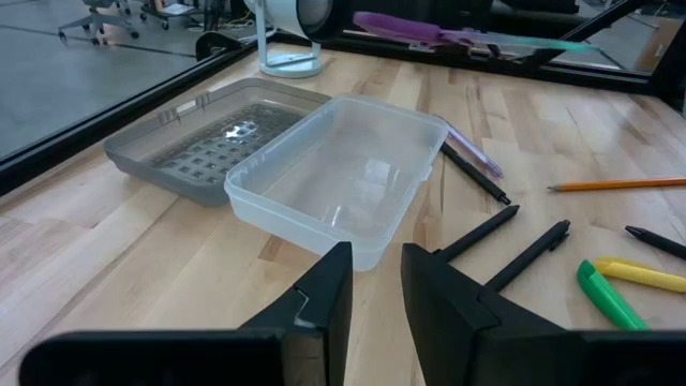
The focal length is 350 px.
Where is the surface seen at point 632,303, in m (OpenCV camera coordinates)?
(0.204, 0.076, 0.244)

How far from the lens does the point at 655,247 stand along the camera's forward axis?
0.961 ft

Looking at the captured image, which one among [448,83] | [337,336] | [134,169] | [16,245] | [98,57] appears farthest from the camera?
[98,57]

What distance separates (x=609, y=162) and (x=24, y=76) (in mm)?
3570

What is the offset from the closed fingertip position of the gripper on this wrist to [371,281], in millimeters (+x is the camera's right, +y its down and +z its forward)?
(8, 41, 138)

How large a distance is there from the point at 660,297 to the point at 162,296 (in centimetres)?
35.1

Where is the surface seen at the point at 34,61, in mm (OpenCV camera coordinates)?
(-2542, -1103, 2807)

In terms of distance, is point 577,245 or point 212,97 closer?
point 577,245

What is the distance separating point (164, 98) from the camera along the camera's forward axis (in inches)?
17.81

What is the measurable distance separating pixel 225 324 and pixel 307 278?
16.2 cm

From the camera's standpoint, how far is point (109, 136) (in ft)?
1.246

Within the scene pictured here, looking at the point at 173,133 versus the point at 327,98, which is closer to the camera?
the point at 173,133

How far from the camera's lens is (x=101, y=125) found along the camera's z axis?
37.6 centimetres

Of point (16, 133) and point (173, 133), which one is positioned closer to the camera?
point (173, 133)

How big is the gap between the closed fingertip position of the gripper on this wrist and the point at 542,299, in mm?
193

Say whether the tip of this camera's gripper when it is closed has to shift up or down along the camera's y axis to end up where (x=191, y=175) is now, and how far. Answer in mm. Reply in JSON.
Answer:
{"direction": "up", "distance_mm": 39}

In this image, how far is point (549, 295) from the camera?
9.70 inches

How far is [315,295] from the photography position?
0.231 ft

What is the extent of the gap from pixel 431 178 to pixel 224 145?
0.721 ft

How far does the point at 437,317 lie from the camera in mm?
76

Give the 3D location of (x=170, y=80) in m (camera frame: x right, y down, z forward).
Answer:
(-0.240, -0.159, 0.472)

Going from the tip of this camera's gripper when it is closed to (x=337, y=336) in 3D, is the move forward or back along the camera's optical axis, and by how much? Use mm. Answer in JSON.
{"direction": "back", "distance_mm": 40}

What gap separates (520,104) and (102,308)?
0.566 metres

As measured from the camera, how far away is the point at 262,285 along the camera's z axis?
0.781 ft

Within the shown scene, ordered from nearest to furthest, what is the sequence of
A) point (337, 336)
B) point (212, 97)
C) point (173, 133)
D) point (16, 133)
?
point (337, 336) → point (173, 133) → point (212, 97) → point (16, 133)

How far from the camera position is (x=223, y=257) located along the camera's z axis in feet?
0.837

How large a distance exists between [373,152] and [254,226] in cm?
16.1
